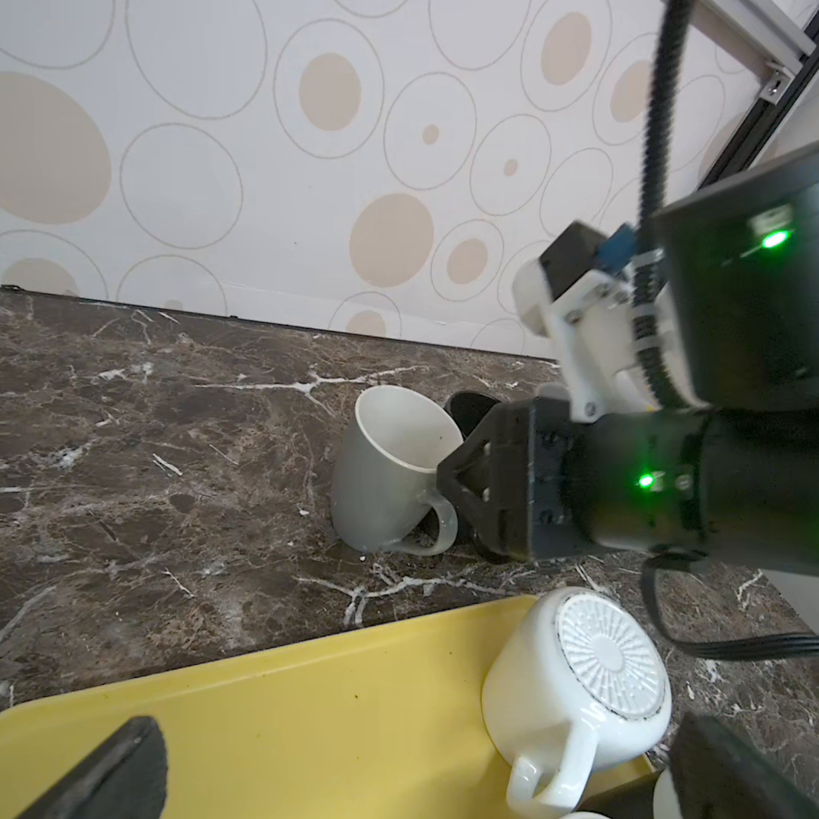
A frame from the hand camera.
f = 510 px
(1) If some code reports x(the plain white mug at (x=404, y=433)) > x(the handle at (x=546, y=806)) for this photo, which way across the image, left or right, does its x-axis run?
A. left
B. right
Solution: A
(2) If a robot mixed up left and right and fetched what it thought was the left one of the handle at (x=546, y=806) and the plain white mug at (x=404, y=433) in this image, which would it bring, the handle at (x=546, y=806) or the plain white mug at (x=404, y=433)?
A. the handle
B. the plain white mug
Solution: A
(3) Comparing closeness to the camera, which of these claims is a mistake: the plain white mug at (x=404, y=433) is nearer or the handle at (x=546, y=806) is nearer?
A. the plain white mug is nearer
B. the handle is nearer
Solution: A
